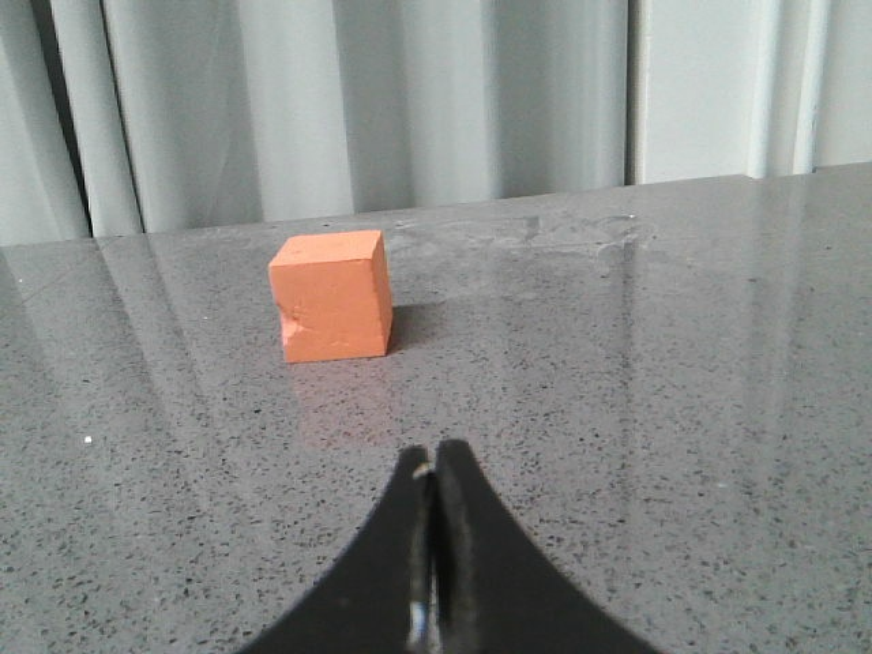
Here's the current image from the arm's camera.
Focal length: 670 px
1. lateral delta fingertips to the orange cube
6 centimetres to the left
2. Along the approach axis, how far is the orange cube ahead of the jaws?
26 centimetres
